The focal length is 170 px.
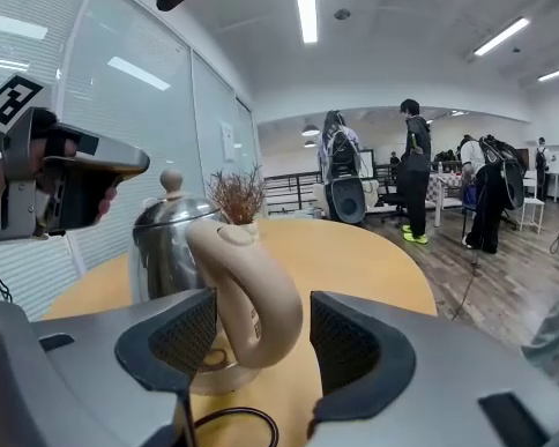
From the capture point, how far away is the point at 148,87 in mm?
742

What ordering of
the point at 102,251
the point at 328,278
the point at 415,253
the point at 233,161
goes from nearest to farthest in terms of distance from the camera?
the point at 328,278, the point at 102,251, the point at 415,253, the point at 233,161

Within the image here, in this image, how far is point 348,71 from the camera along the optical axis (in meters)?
2.723

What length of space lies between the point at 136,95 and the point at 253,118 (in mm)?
2731

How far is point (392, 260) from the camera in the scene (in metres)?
0.380

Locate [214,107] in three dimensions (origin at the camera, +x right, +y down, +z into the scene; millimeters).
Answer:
(-707, -1280, 1603)

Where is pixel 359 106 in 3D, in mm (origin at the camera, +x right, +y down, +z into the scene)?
(1657, -2266, 2913)

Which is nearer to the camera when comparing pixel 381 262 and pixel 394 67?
pixel 381 262

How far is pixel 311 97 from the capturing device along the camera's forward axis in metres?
2.990

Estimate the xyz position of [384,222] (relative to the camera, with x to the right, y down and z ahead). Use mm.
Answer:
(1796, 6, 2819)

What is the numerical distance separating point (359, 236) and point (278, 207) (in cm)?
385.0

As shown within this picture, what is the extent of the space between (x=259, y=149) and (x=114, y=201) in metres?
3.064

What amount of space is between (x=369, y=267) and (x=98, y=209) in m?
0.472

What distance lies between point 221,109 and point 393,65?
3.773 metres

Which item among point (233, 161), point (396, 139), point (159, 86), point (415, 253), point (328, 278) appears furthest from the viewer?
point (396, 139)

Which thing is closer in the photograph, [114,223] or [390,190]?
[114,223]

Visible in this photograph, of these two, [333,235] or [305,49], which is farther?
[305,49]

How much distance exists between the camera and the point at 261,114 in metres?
3.185

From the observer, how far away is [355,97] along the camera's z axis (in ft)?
9.431

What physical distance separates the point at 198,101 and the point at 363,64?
3.565m

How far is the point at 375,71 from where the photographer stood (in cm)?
263.3

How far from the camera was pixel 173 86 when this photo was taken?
0.966 m

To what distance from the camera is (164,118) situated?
928 millimetres
